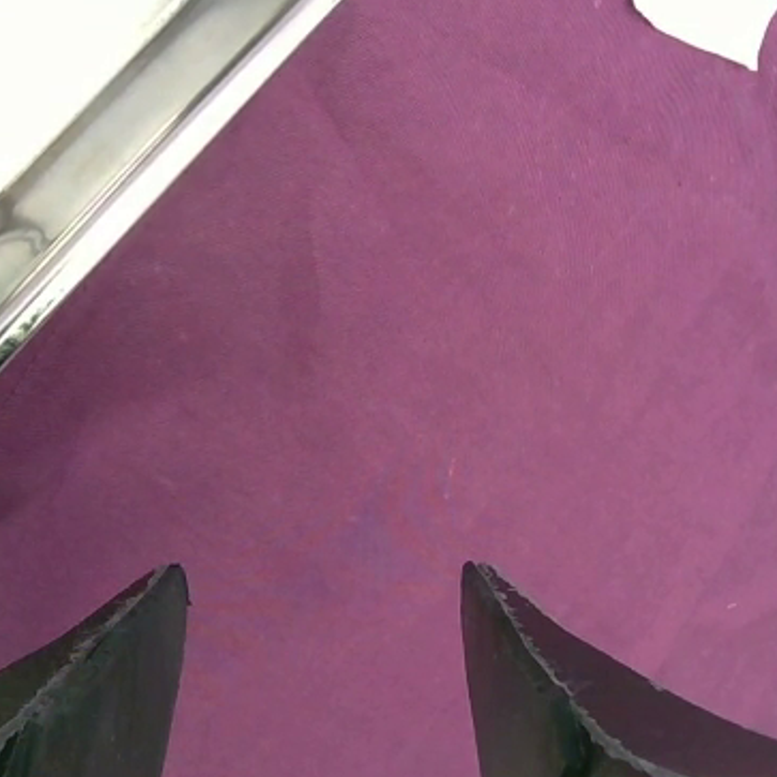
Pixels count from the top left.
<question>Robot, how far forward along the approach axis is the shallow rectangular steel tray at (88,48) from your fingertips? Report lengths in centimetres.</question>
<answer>Approx. 8.1 centimetres.</answer>
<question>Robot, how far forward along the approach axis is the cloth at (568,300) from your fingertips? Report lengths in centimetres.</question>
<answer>Approx. 12.5 centimetres.</answer>
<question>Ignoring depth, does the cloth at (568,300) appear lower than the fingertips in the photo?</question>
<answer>No.</answer>
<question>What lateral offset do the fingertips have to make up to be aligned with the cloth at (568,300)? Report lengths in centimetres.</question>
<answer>Estimate: 7.1 centimetres right.</answer>
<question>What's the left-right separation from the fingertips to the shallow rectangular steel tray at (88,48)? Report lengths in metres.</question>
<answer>0.045 metres left or so.</answer>
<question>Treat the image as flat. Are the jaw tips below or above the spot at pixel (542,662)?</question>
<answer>In the image, the jaw tips are above the spot at pixel (542,662).</answer>
